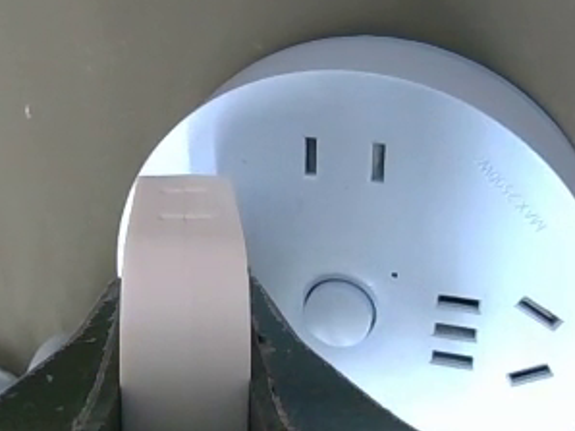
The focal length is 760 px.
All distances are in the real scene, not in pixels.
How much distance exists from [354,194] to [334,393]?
0.05 m

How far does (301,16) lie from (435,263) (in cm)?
5.7

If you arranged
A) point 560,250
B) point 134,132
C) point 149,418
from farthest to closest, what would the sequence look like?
point 134,132 → point 560,250 → point 149,418

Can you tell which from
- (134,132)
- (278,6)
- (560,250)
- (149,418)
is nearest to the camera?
(149,418)

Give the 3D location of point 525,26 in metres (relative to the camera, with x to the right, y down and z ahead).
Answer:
(0.044, -0.035, 0.145)

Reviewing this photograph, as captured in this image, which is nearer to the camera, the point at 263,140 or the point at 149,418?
the point at 149,418

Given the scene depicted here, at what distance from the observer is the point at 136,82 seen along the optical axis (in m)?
0.17

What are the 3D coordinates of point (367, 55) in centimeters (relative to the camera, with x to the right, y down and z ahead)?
(1.4, -2.9, 13.9)

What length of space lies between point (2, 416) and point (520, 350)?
9.4 centimetres

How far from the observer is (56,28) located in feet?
0.56

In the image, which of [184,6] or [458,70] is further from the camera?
[184,6]

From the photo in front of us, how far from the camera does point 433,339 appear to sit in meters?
0.14

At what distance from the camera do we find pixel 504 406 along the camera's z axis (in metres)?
0.14

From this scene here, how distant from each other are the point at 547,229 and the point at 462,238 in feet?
0.04

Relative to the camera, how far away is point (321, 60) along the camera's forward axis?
137mm

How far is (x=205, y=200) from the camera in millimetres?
113

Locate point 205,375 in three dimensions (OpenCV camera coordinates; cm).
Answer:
(-1.0, 2.0, 9.3)

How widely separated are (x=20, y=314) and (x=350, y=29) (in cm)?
12.5

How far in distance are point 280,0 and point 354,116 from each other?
0.04 meters

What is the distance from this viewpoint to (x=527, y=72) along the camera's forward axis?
0.15m

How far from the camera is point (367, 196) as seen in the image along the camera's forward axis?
135mm

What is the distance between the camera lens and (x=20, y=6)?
0.17m
